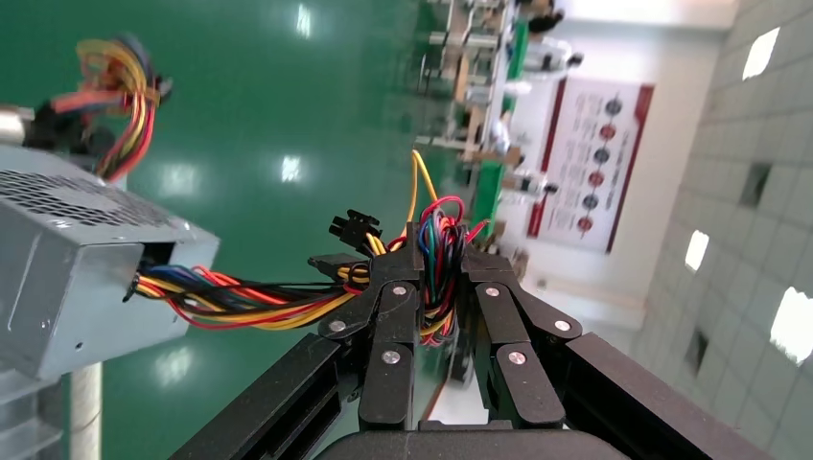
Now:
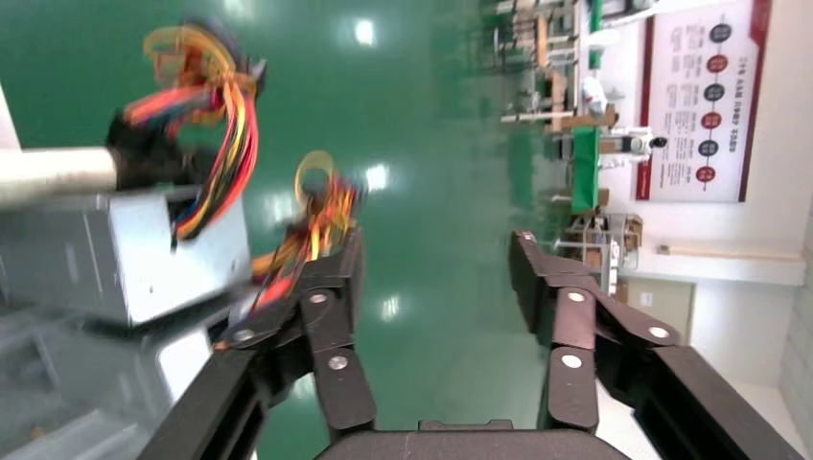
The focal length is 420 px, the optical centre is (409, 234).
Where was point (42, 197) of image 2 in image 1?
out of view
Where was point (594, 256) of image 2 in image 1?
hidden
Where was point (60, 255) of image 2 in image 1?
out of view
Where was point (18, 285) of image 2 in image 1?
out of view
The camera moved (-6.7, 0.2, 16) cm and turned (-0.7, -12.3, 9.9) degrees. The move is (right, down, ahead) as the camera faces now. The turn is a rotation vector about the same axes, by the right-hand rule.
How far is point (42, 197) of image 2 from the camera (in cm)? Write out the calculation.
In image 1: out of view, so can't triangulate
Depth by eye ≈ 25.8 cm
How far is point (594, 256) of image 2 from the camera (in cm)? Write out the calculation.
In image 1: hidden, so can't triangulate
Depth by eye ≈ 760.6 cm
